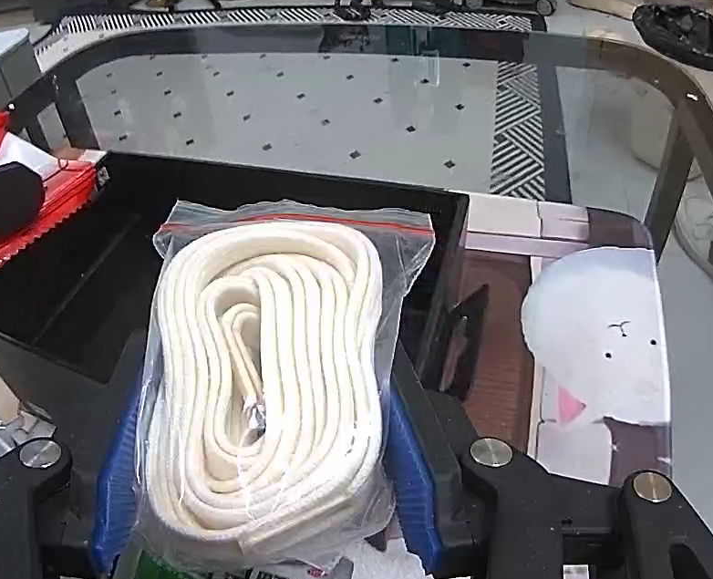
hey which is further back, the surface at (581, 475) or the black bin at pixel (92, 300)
the black bin at pixel (92, 300)
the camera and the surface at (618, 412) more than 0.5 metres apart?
no
